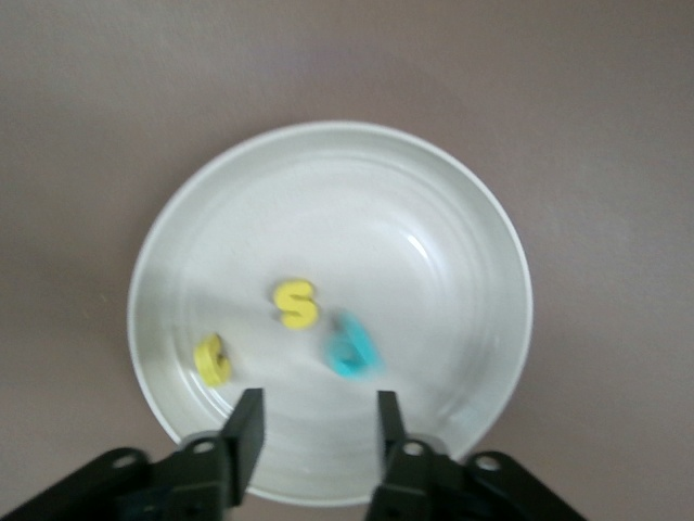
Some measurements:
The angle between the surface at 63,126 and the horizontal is 0°.
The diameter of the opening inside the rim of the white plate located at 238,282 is 19 centimeters.
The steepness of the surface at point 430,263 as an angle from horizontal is 8°.
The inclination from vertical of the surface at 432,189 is 60°.
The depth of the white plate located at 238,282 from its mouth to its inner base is 2 centimeters.
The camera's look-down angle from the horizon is 77°.
